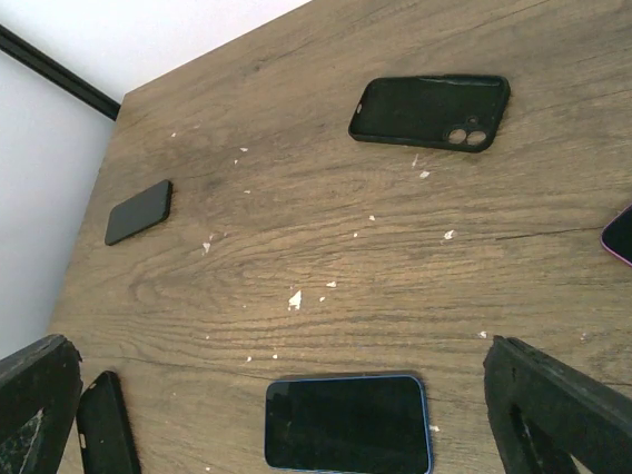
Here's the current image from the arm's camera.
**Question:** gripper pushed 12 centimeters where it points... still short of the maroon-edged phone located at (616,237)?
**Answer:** Yes

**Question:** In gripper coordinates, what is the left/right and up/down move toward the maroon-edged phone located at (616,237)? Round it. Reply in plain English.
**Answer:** The in-plane displacement from the gripper axis to the maroon-edged phone located at (616,237) amounts to 23 centimeters to the right and 7 centimeters down.

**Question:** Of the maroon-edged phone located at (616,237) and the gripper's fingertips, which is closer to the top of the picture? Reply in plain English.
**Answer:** The maroon-edged phone located at (616,237) is nearer the top of the picture than the gripper's fingertips.

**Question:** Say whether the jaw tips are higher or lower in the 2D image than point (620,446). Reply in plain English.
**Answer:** In the 2D image, the jaw tips appear higher than point (620,446).

